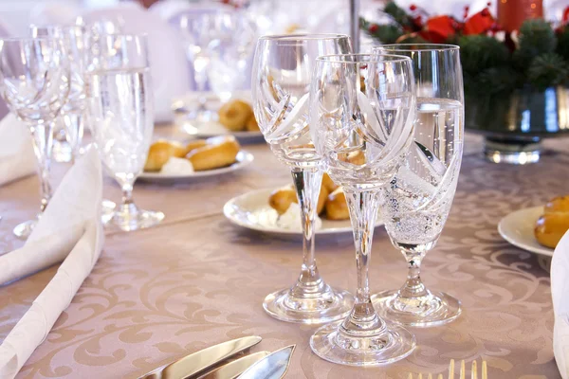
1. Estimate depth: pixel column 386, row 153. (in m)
About 0.681 m from the camera.
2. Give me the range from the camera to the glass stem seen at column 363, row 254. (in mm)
Its depth is about 725 mm.
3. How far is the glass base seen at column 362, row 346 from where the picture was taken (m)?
About 0.716 m.
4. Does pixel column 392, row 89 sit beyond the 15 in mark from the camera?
yes
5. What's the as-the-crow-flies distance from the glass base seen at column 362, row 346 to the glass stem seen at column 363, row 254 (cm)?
Roughly 5.9 cm.
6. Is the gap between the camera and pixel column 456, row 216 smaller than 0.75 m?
no
